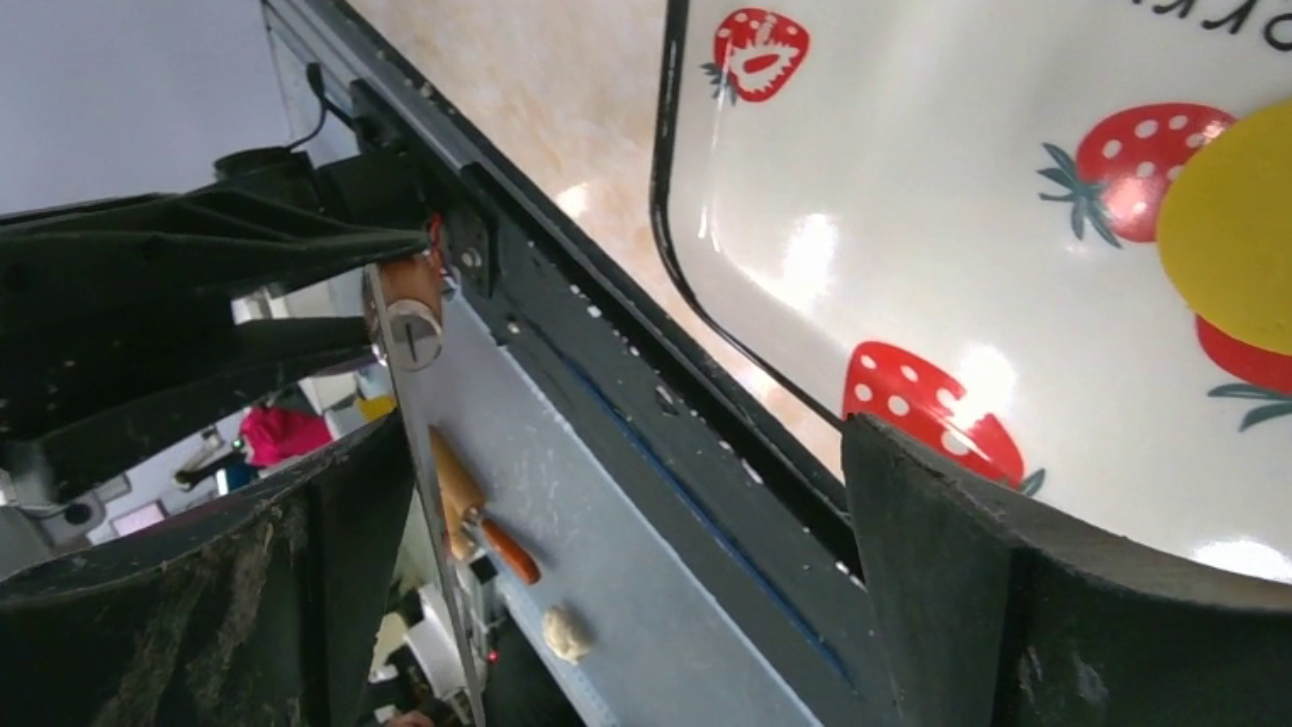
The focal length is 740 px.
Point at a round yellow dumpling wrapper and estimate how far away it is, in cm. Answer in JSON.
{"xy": [1265, 204], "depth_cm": 15.0}
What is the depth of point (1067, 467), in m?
0.21
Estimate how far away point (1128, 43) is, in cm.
16.0
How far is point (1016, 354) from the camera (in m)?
0.21
